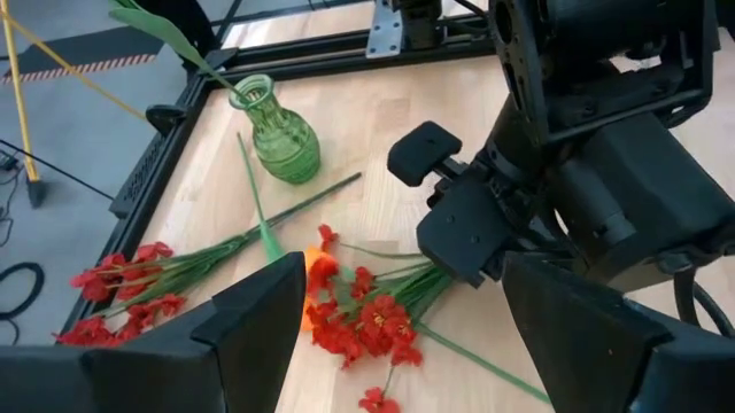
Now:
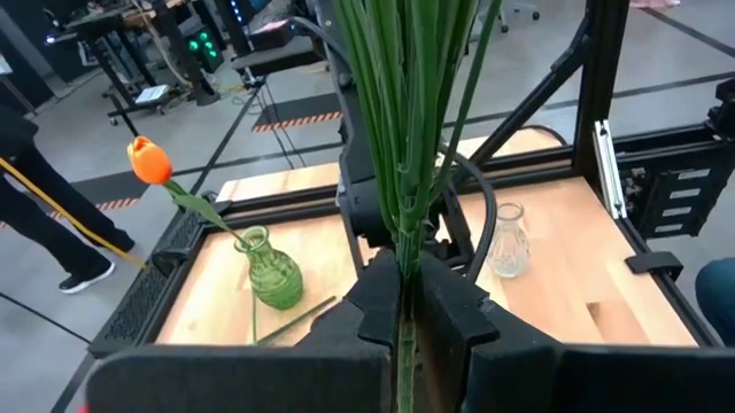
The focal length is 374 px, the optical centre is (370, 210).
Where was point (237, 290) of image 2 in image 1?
[243, 158]
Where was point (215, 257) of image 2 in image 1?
[219, 117]
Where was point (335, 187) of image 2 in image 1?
[367, 33]
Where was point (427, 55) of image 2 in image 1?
moved
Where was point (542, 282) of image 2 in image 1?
hidden
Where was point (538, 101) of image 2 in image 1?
out of view
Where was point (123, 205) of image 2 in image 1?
[141, 62]
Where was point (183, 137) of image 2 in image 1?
out of view
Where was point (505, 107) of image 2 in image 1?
out of view
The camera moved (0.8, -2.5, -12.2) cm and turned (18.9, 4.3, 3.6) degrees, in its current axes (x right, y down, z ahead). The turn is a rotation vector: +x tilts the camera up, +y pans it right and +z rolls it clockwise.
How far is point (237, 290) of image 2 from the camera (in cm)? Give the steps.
Match in image 1: (243, 158)
Lens distortion: small
Without the rotation = (243, 158) rotated by (-18.9, -4.3, -3.6) degrees = (210, 292)
Parallax in x = 210 - 237 = -27 px
Pixels from centre = 210 - 370 = -160 px
Depth = (focal length · move right - pixels from centre · move ahead) / parallax = (374 · 0.8 - (-160) · (-12.2)) / (-27) = (299.2 - 1952) / (-27) = -1652.8 / (-27) = 61.2 cm
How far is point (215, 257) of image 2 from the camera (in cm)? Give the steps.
Match in image 1: (219, 117)
Lens distortion: small
Without the rotation = (219, 117) rotated by (-18.9, -4.3, -3.6) degrees = (187, 252)
Parallax in x = 187 - 215 = -28 px
Pixels from centre = 187 - 370 = -183 px
Depth = (focal length · move right - pixels from centre · move ahead) / parallax = (374 · 0.8 - (-183) · (-12.2)) / (-28) = (299.2 - 2232.6) / (-28) = -1933.4 / (-28) = 69.0 cm
